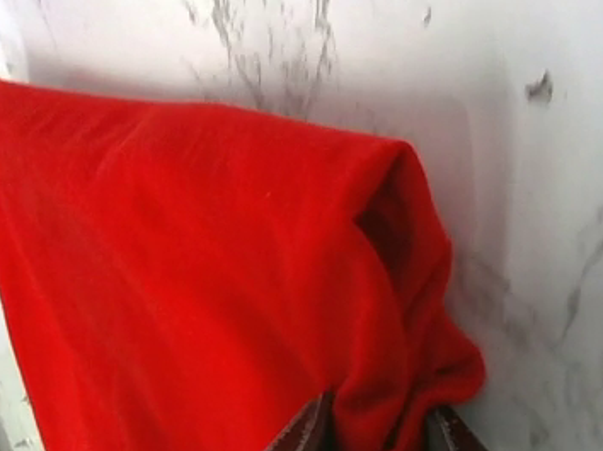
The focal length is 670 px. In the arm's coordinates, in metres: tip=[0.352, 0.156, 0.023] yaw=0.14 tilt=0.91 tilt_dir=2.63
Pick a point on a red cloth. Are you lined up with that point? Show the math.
Red cloth: pixel (210, 264)
Spot straight below the gripper: (414, 397)
Offset right in the picture ≈ -0.048 m
Offset up in the picture ≈ 0.028 m
Picture right, in the arm's axes = (cos(yaw), sin(yaw)) = (cos(0.14), sin(0.14)) = (0.990, 0.140)
Picture up, in the arm's axes = (-sin(yaw), cos(yaw)) = (-0.140, 0.990)
Move = offset right · picture right + offset up · picture up = -0.048 · (0.990, 0.140) + 0.028 · (-0.140, 0.990) = (-0.051, 0.021) m
Target = tip + move = (0.352, 0.156) + (-0.051, 0.021) = (0.301, 0.177) m
Length of the move = √((-0.051)² + 0.021²) = 0.055 m
Lined up (within 0.02 m)? 0.055 ≥ 0.02, so no
